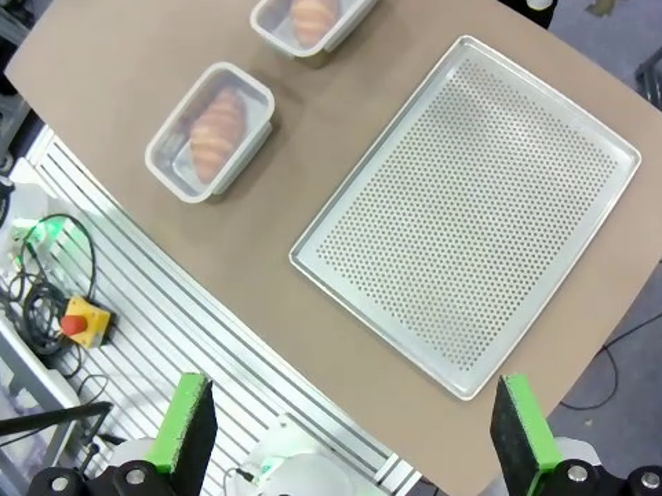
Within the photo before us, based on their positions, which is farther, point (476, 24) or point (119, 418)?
point (119, 418)

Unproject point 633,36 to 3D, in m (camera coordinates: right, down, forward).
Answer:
(1.068, -0.754, 1.433)

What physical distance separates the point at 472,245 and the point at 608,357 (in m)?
1.039

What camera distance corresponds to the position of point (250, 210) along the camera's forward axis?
0.704 m

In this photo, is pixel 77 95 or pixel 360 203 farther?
pixel 77 95

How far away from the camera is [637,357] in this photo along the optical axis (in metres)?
1.322

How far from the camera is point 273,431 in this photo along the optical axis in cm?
78.7

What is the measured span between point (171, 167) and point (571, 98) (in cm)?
59.0

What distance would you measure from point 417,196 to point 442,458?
0.348 m

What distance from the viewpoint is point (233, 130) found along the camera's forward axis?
0.715 m

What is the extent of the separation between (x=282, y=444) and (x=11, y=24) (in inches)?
73.77

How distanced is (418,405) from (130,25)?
80.2cm

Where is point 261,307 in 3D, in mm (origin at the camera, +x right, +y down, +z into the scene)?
(-96, 83, 683)

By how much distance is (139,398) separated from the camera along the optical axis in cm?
86.9

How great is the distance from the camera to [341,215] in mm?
670

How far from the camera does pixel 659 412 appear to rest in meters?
1.284

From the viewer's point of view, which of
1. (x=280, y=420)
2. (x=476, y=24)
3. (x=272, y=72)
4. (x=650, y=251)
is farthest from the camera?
(x=280, y=420)

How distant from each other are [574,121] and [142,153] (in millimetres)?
653

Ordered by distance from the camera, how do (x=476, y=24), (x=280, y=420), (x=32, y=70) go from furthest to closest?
(x=32, y=70)
(x=280, y=420)
(x=476, y=24)

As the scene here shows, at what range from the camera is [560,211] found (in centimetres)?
60.3

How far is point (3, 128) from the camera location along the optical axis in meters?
1.937

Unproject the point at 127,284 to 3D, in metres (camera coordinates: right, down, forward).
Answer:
(-0.387, 0.070, 0.897)
